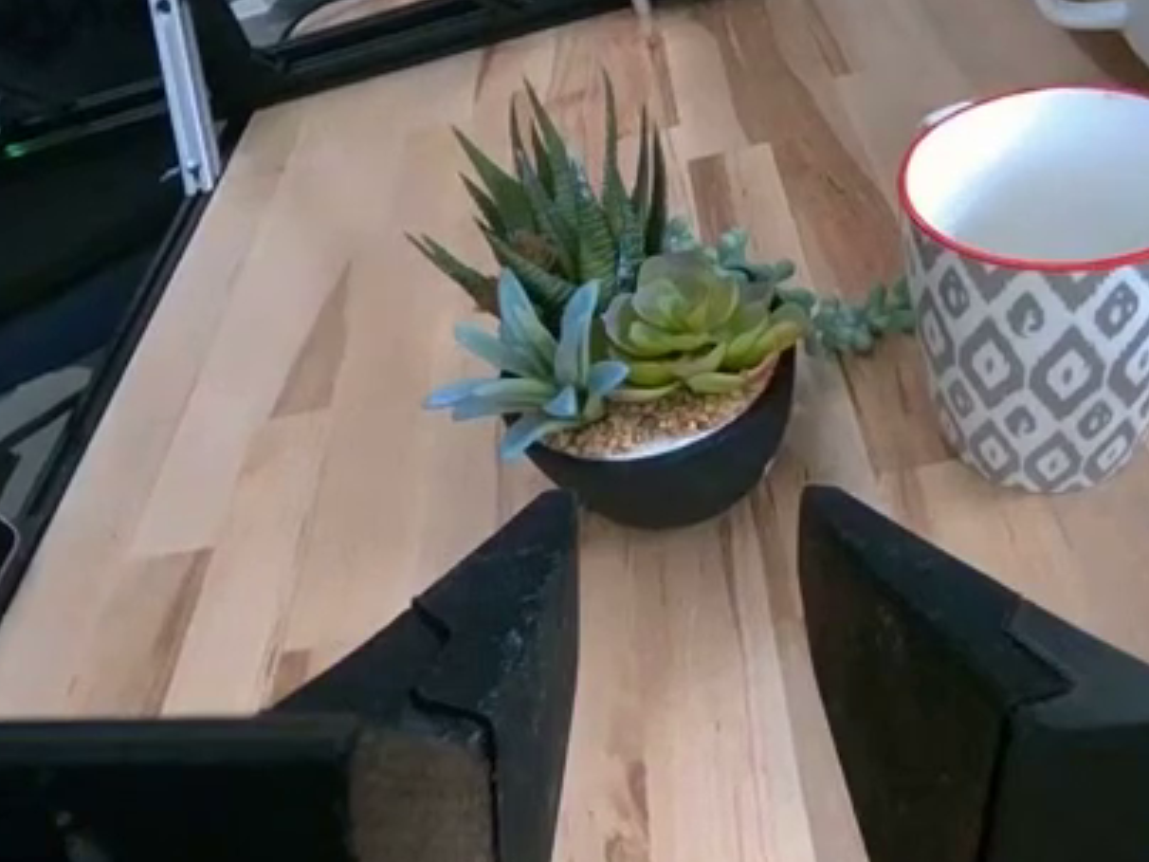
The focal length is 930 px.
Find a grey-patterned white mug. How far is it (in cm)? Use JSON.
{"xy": [1067, 183], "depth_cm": 28.2}
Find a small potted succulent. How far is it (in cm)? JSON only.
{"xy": [638, 348], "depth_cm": 28.2}
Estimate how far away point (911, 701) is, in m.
0.07
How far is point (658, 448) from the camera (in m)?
0.28
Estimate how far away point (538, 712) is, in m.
0.07
